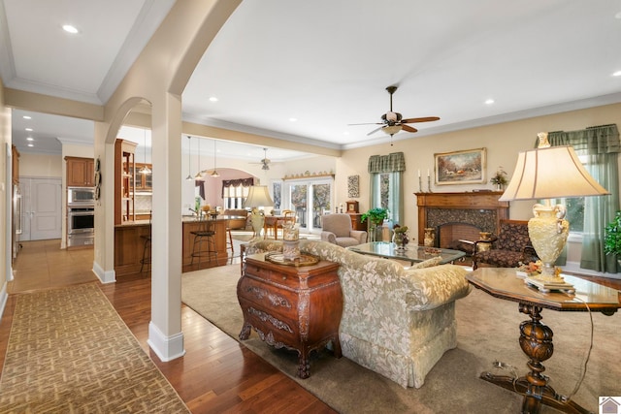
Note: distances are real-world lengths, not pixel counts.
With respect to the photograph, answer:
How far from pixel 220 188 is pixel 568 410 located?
13.4 metres

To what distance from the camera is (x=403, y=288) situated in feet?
6.14

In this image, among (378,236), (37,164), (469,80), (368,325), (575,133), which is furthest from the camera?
(37,164)

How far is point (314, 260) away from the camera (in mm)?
2193

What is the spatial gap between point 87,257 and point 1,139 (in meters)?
3.74

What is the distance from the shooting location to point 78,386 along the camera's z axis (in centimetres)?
195

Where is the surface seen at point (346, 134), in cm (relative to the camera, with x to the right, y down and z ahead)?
(91, -182, 717)

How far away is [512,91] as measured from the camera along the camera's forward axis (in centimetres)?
447

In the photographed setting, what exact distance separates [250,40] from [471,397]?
3.64 m

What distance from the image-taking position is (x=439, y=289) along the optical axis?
1.87 metres

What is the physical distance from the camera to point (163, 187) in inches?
92.3

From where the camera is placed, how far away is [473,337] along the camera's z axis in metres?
2.64

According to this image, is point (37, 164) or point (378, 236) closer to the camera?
point (378, 236)

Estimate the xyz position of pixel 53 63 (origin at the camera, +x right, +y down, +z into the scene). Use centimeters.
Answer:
(-300, -168, 335)

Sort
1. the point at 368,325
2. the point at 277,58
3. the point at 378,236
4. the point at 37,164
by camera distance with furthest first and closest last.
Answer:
the point at 37,164 → the point at 378,236 → the point at 277,58 → the point at 368,325

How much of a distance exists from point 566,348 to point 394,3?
10.9ft

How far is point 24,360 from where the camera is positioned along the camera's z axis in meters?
2.28

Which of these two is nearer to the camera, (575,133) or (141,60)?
(141,60)

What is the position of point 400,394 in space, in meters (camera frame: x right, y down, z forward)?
(0.58, 1.21, 1.86)

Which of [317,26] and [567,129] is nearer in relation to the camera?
[317,26]

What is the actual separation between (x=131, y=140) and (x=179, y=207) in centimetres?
698

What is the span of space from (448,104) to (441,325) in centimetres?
416

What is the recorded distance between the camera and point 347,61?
3.53 meters
